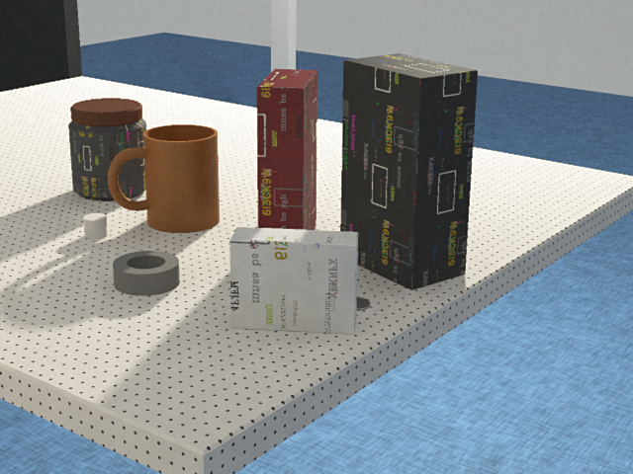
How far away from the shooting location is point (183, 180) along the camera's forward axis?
3.208 feet

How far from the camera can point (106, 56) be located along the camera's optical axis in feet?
20.42

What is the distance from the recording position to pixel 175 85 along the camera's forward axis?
17.882ft

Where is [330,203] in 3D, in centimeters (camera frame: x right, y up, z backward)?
(1.5, 3.4, -108.5)

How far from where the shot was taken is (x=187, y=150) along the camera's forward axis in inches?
38.16

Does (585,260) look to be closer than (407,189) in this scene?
No

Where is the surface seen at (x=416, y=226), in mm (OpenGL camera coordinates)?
(81, 8, -849)

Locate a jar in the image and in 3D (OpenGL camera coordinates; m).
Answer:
(102, 142), at (-0.216, 0.095, -1.058)

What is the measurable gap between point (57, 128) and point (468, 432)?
3.774ft

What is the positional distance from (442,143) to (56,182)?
1.619 ft

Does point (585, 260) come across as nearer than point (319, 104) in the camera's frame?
Yes

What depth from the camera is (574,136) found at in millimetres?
4503

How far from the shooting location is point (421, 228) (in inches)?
33.58

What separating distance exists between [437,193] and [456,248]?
59 mm

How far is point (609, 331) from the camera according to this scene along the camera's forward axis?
2627 mm

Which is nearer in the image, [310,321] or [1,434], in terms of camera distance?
[310,321]

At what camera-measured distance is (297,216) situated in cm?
91.8

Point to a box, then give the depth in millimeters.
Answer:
[294, 279], 774 millimeters

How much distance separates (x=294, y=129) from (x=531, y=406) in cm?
151.9
